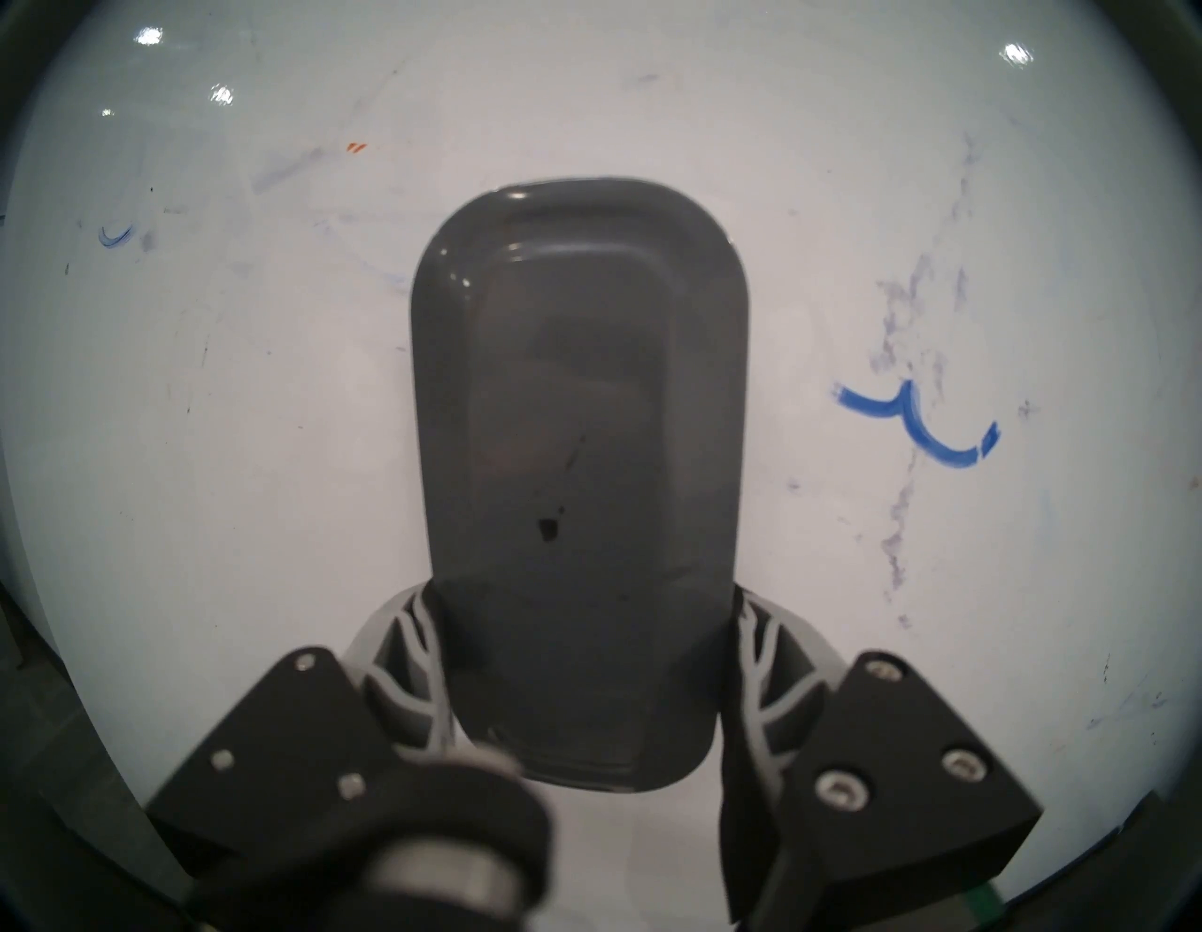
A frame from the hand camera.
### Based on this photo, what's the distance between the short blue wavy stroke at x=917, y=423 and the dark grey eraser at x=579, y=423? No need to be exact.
3 inches

